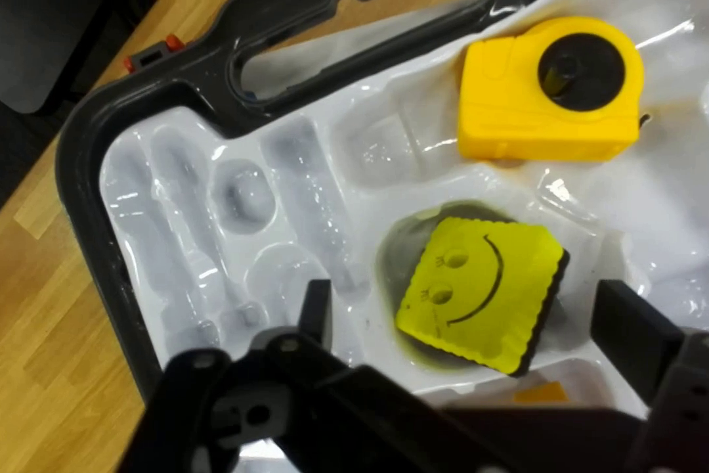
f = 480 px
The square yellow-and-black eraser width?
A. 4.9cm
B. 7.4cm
A.
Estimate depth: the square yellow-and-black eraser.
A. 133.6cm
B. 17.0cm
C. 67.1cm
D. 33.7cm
B.
